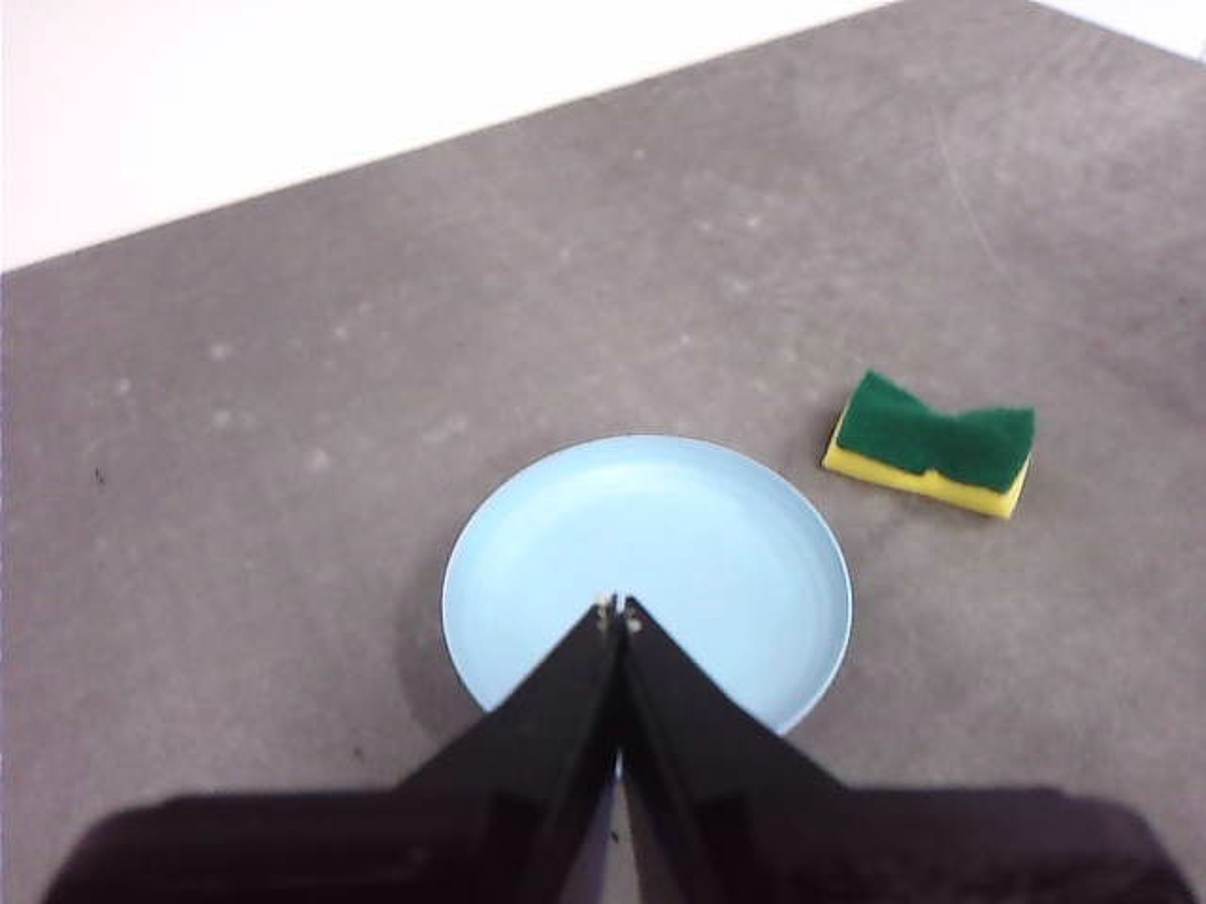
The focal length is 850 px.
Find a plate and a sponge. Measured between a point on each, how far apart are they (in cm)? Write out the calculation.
Plate: pixel (675, 522), depth ≈ 47.5 cm
Sponge: pixel (965, 460), depth ≈ 46.6 cm
Offset across the image ≈ 16.0 cm
Depth offset = 47.5 - 46.6 = 0.9 cm
Total distance = sqrt(offset across the image^2 + depth offset^2) = sqrt(16.0^2 + 0.9^2) = 16.0 cm
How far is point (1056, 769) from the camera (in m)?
0.38
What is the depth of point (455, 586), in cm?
43.2
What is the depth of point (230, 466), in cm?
52.6
